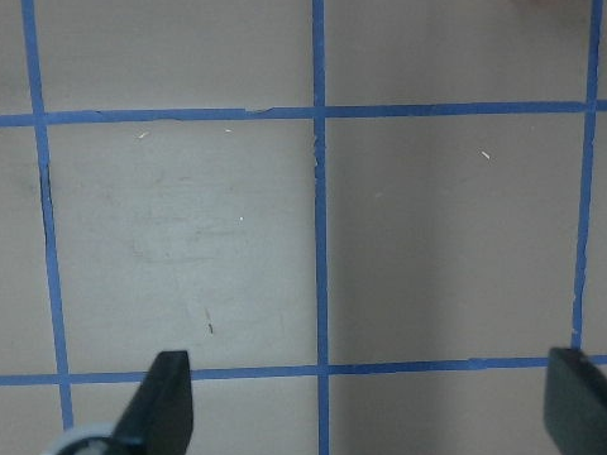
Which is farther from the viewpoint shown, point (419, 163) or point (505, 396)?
point (505, 396)

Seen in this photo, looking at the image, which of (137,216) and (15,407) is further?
(15,407)

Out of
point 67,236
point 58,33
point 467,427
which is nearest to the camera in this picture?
point 58,33

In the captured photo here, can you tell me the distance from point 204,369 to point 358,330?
0.491 ft

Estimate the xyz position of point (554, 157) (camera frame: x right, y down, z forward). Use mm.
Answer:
(226, -63, 523)

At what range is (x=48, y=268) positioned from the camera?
0.54 meters

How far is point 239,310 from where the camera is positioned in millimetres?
551

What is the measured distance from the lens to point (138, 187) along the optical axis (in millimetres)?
529

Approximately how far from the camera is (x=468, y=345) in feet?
1.83

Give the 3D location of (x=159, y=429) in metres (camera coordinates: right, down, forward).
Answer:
(-0.028, 0.040, 0.120)

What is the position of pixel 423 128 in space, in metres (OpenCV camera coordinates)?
(0.106, -0.088, 0.518)

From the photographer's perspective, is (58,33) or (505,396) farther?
(505,396)

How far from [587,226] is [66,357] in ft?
1.63

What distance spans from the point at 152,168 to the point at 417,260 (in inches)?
9.95

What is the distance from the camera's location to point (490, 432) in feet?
1.89

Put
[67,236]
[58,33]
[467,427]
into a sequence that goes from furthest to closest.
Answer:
[467,427], [67,236], [58,33]

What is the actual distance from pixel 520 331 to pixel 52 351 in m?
0.44

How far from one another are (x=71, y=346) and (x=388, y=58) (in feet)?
1.28

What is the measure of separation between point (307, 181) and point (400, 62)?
0.429 feet

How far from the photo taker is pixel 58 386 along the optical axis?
56.5 centimetres

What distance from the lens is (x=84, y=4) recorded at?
1.633 ft

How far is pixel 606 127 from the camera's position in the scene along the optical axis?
51.8cm

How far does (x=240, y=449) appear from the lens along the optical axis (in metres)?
0.58
